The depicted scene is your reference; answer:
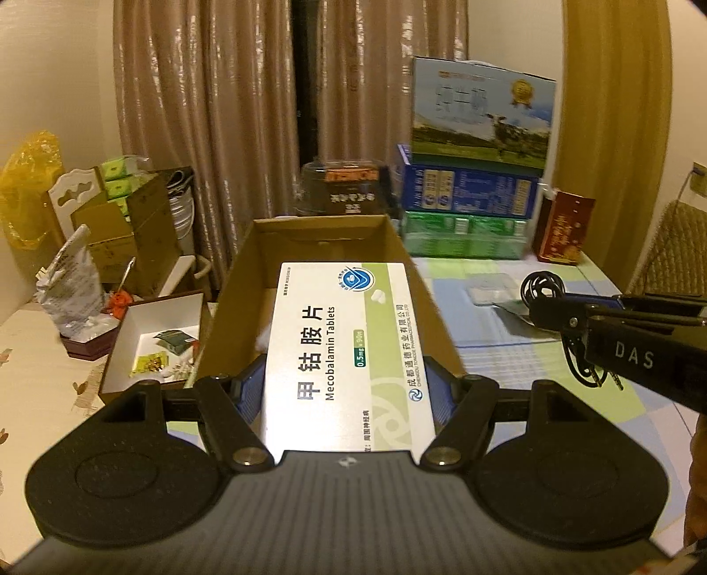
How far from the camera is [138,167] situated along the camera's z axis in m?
1.13

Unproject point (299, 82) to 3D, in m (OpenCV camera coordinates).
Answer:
(-0.231, -0.943, 1.366)

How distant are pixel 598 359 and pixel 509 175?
1.802 feet

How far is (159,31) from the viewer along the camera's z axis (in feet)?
3.67

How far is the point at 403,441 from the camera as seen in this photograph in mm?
113

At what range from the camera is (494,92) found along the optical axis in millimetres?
467

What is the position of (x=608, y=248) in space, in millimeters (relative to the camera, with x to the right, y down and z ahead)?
(869, -106, 839)

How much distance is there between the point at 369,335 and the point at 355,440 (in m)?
0.05

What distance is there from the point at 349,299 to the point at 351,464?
0.11 m

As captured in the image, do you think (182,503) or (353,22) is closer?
(182,503)

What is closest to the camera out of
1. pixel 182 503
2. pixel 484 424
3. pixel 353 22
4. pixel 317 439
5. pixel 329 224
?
pixel 182 503

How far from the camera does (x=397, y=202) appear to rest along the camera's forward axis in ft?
2.07

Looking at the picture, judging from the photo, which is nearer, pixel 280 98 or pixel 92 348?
pixel 92 348

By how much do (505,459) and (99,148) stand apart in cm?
210.3

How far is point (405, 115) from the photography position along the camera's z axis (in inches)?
55.40

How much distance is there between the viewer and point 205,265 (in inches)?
64.53

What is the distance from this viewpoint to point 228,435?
0.07 meters

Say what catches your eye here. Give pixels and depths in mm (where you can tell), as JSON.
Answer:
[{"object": "open cardboard box", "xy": [318, 234], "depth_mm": 507}, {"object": "white-and-green tablet box", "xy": [348, 354], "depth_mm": 139}, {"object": "cable", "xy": [541, 283]}, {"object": "small white box", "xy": [150, 334], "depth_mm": 821}]
